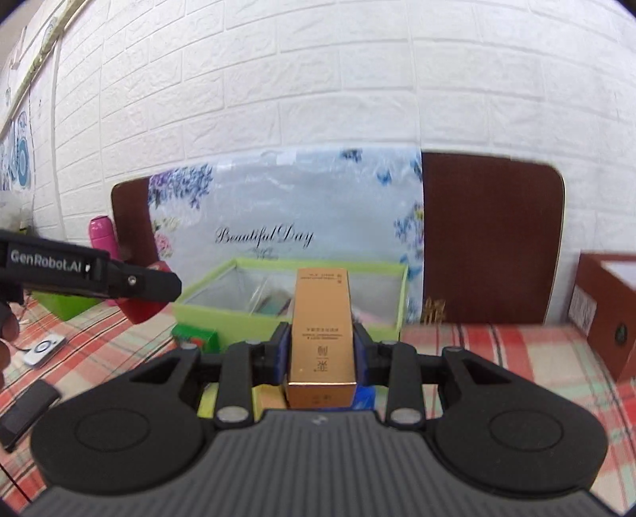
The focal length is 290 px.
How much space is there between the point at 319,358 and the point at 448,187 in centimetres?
31.5

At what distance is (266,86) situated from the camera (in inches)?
15.57

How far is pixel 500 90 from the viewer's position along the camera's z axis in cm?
30.0

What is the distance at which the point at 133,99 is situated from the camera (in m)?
0.473

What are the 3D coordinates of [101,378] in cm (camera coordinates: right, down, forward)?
(-30.8, 17.2, 30.9)

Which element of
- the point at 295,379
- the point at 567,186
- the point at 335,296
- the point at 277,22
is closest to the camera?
the point at 295,379

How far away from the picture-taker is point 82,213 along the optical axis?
0.637 metres

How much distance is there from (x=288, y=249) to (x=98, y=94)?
2.116 ft

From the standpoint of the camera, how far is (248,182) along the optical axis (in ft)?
1.405

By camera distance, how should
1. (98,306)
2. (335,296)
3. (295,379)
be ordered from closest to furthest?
(295,379) < (335,296) < (98,306)

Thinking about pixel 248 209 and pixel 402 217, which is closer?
pixel 402 217

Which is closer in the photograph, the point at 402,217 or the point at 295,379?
the point at 295,379

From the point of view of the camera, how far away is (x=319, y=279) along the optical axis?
0.508 feet

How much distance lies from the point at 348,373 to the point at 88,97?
2.868ft

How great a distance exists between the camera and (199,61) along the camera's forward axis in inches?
16.07

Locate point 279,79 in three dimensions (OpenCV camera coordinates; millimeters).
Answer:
(-59, -267, 387)

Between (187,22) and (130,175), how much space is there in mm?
345

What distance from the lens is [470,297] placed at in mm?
382

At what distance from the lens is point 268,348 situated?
0.328 ft

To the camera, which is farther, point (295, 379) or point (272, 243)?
point (272, 243)

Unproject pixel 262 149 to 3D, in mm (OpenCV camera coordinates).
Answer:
(-85, -166, 430)

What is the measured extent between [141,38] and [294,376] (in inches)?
28.04

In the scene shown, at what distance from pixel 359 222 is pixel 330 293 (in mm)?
265
